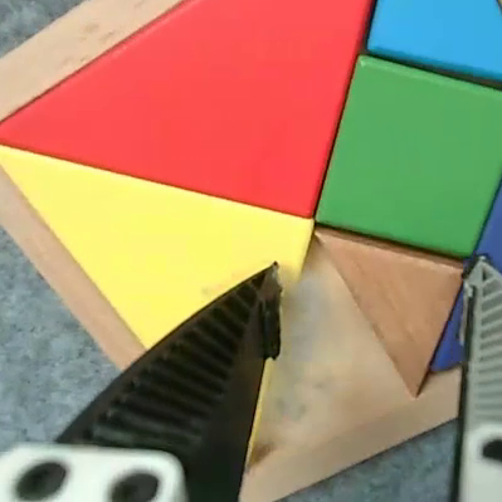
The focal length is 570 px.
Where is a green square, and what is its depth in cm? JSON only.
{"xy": [425, 142], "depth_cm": 11.2}
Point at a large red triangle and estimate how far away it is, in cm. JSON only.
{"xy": [218, 102], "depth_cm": 11.0}
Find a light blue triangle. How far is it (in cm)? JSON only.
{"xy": [439, 18], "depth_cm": 10.5}
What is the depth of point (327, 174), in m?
0.12
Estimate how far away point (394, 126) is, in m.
0.11
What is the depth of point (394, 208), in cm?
11.7
